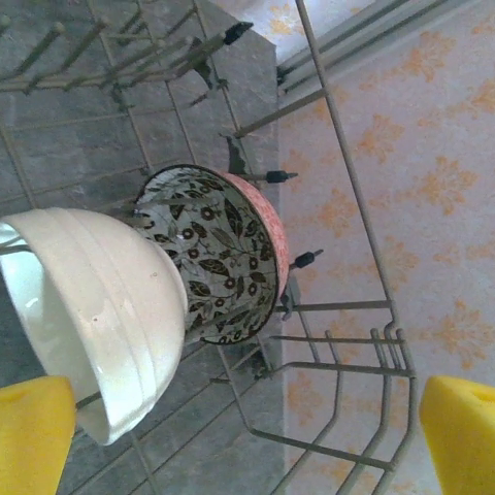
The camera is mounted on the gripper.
- Can you say whether moving the gripper left would take it toward the rack located at (164,59)?
- yep
- What camera-frame translation would place the leaf-print bowl located at (215,232) exactly where the rack located at (164,59) is (left/right, up/down, forward/back)?
- left 55 millimetres / up 163 millimetres / forward 104 millimetres
- From the camera's view, compared with the leaf-print bowl located at (215,232), is the white bowl located at (97,294) right or left?
- left
- Quick check: if the gripper pushes 25 millimetres straight ahead, do the fingertips stop short of the white bowl located at (97,294)?
- yep
- To land on the white bowl located at (97,294), should the rack located at (164,59) move up or down on screen?
- down
